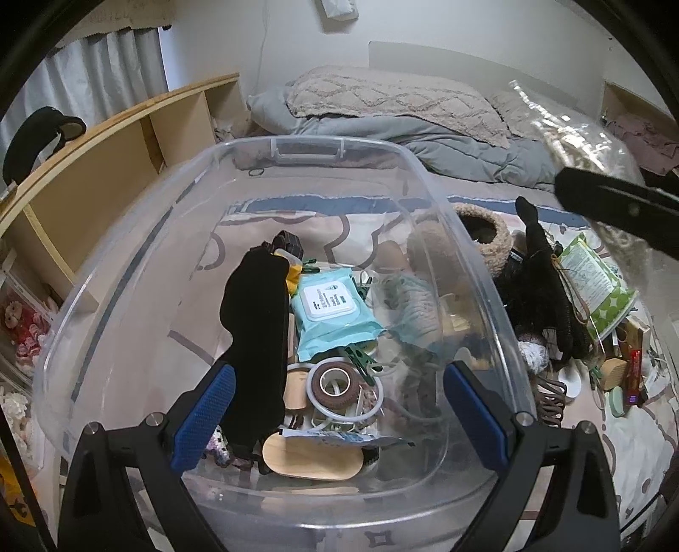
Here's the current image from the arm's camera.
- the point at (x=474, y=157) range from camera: 607 millimeters
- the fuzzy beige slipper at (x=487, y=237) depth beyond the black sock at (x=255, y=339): 61 millimeters
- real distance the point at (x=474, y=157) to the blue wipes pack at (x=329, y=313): 649 millimeters
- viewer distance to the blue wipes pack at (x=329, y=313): 314 millimeters
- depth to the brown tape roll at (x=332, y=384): 248 millimeters
